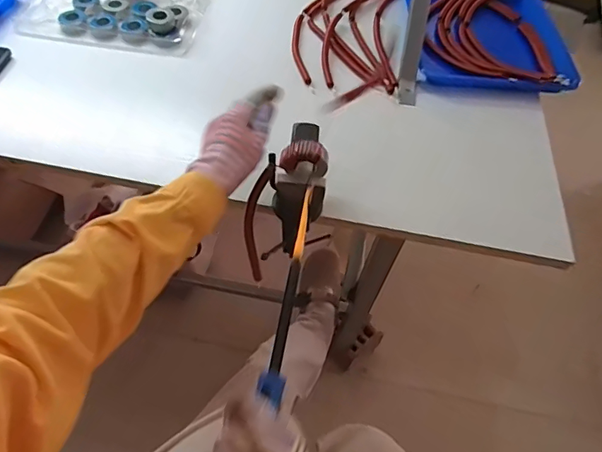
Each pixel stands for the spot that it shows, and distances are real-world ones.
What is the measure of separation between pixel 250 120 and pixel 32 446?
1.121 ft

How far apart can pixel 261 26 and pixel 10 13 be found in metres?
0.44

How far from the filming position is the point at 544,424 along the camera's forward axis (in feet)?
4.45

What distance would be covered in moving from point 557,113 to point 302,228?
7.345 ft

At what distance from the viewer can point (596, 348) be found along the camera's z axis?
142.5cm

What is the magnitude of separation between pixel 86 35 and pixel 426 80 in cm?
56.8

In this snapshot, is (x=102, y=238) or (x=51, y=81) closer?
(x=102, y=238)

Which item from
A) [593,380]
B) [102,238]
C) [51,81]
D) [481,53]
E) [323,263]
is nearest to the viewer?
[102,238]

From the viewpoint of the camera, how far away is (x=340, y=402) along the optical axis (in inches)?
47.68

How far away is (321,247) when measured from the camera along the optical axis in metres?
1.05

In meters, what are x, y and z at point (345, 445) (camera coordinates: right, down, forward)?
(0.059, 0.305, 0.638)

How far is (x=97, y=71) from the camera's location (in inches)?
29.18

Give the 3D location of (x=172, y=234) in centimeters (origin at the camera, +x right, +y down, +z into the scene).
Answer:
(-11.4, 0.7, 39.2)

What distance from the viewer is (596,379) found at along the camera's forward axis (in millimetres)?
1388

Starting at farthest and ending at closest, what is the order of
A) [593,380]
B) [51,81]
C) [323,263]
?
[593,380] → [323,263] → [51,81]

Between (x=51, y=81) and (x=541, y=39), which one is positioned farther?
(x=541, y=39)

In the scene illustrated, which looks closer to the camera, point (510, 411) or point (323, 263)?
point (323, 263)

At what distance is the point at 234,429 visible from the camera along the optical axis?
34.1 cm

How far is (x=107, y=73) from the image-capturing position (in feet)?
2.45

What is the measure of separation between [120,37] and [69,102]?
0.473 feet

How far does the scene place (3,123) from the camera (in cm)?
64.0

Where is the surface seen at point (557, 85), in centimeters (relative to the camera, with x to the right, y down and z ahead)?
(37.9, -20.8, 71.2)

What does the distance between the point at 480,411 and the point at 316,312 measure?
2.639ft
